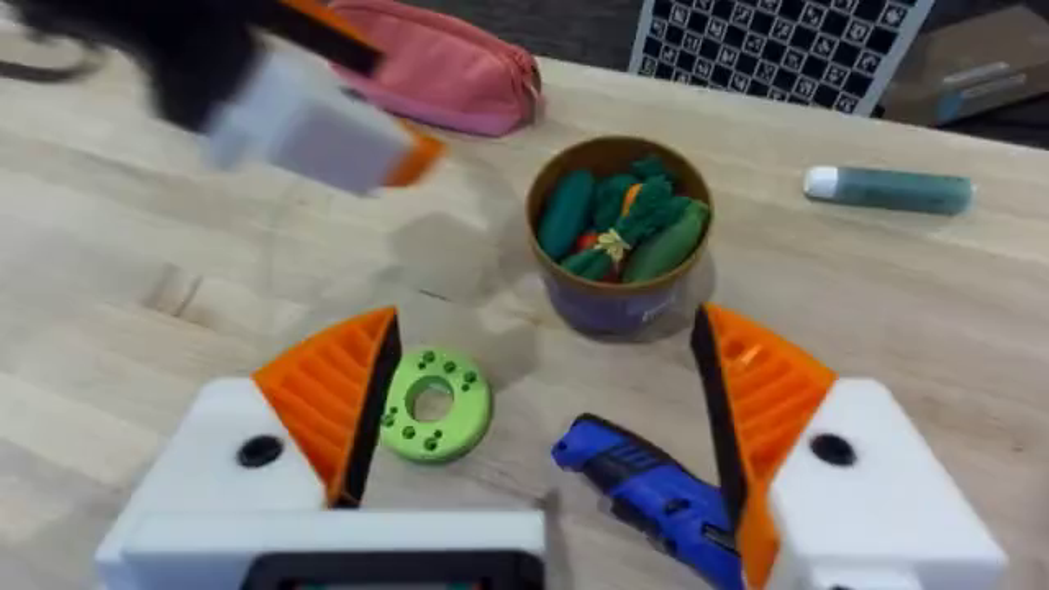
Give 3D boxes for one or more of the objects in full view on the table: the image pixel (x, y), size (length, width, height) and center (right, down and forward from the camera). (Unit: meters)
- round cardboard bowl: [589, 307], [0.141, 0.139, 0.094], [0.076, -0.039, 0.486] m
- green plastic ring: [464, 425], [0.086, 0.079, 0.022], [-0.065, 0.088, 0.467] m
- green marker: [843, 186], [0.137, 0.027, 0.028], [0.321, -0.091, 0.532] m

